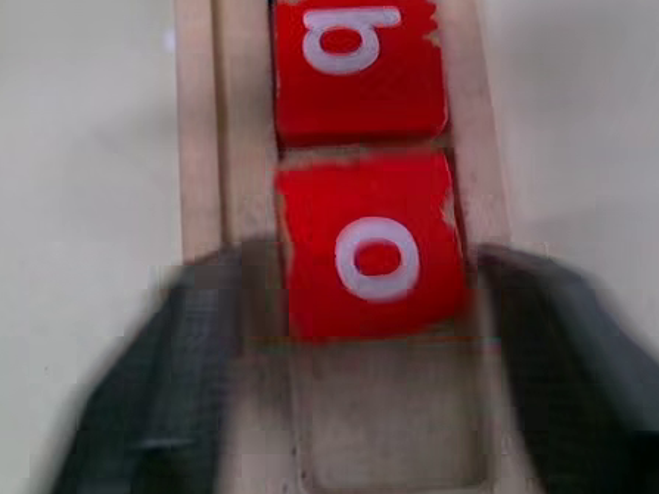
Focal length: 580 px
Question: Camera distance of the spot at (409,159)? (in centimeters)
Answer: 10.5

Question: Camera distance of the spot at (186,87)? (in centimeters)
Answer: 11.4

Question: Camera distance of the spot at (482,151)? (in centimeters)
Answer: 11.1

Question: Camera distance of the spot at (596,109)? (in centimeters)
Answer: 11.9

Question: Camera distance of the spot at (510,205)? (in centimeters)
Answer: 11.3

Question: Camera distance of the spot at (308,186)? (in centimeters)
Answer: 10.3

